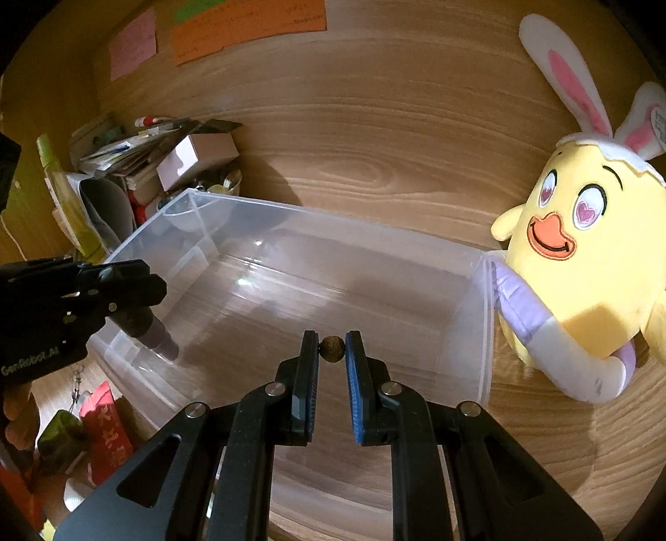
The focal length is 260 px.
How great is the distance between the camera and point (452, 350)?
15.5 centimetres

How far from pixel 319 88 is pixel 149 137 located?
189 millimetres

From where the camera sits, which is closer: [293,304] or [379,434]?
[379,434]

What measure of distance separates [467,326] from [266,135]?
0.267 metres

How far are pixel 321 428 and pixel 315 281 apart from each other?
4.81 inches

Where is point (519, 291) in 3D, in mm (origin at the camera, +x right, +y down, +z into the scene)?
(110, 9, 117)

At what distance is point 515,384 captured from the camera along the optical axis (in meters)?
0.147

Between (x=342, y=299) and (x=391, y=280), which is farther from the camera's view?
(x=342, y=299)

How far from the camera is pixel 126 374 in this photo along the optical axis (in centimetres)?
16.2

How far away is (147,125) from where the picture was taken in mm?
253

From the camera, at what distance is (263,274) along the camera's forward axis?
0.236 m

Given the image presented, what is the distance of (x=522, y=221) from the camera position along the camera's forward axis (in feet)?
0.494

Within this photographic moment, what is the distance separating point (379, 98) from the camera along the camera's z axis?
0.614ft

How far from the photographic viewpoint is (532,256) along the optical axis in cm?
12.5

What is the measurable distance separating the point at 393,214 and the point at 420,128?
0.330ft

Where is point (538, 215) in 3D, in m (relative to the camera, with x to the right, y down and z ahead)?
(0.141, -0.041, 0.126)

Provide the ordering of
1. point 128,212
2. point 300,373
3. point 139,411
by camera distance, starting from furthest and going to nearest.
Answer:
point 128,212 → point 139,411 → point 300,373
